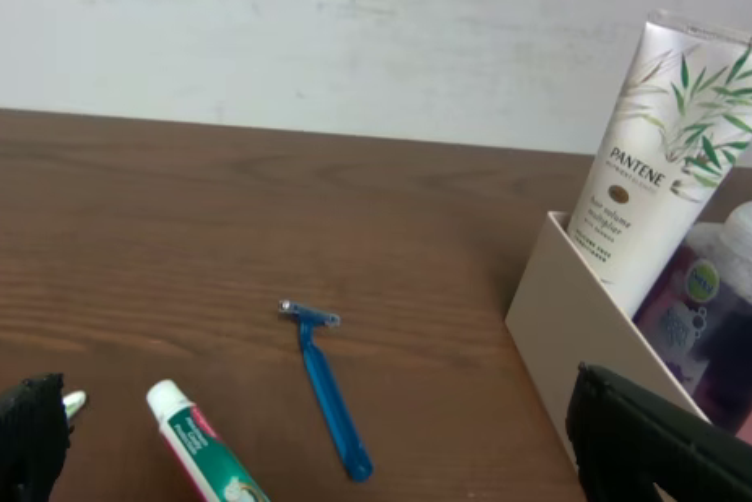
Q: What left-right and up-down translation of the end effector aligns it with the tube at [710, 78], leaving depth alone?
A: Right: 7.1 in, up: 0.9 in.
Q: Checking alignment with the bottle at [731, 309]: does the arm go left or right?
A: Right.
Q: In the approach direction, what's the distance between the fingertips and the tube at [710, 78]?
A: 6.5 in.
Q: In the approach direction, what's the distance between the fingertips and the blue razor at [309, 317]?
A: 8.4 in.
Q: how far is the bottle at [731, 309] in front of gripper along the direction its pointing
A: 5.5 in.
